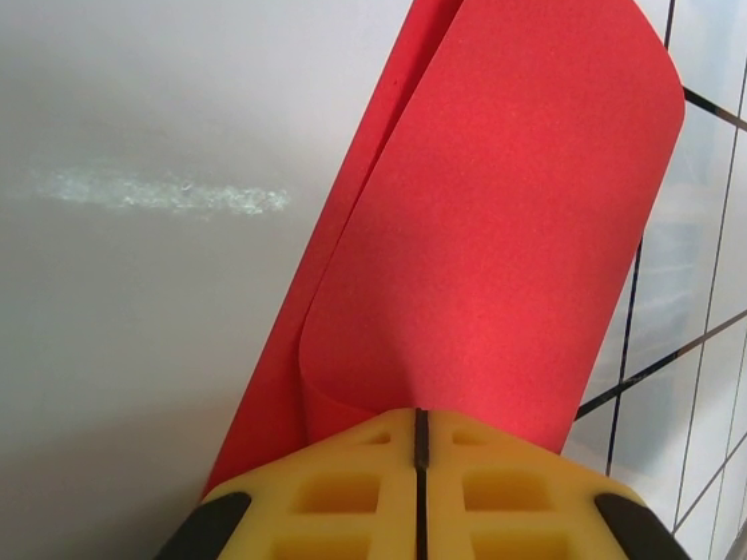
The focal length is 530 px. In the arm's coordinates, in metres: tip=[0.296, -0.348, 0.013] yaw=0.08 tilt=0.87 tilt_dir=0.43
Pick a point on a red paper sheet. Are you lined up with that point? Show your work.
Red paper sheet: at (460, 278)
Going straight down, the gripper lands at: (403, 425)
Offset right in the image ≈ 0.014 m
Offset up in the image ≈ 0.025 m
Image right, in the arm's axes = (cos(yaw), sin(yaw)) = (cos(0.08), sin(0.08)) = (0.997, 0.080)
Image up, in the arm's axes = (-sin(yaw), cos(yaw)) = (-0.080, 0.997)
Move = offset right · image right + offset up · image up = 0.014 · (0.997, 0.080) + 0.025 · (-0.080, 0.997) = (0.012, 0.026) m
New position = tip + move = (0.296, -0.348) + (0.012, 0.026) = (0.308, -0.322) m
Length of the move = √(0.012² + 0.026²) = 0.029 m
Lined up (within 0.02 m)? 0.029 ≥ 0.02, so no
